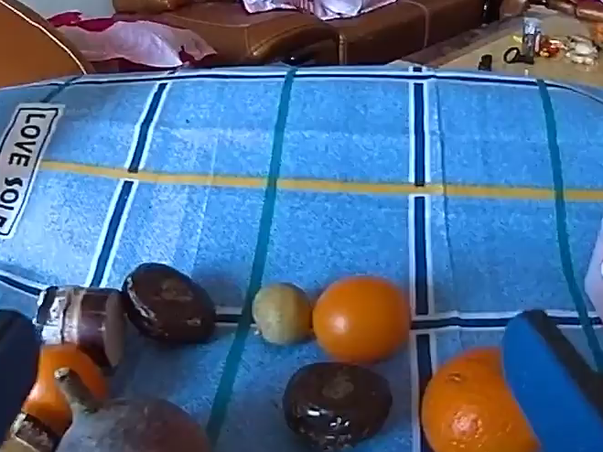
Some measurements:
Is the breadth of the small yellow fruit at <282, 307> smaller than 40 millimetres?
yes
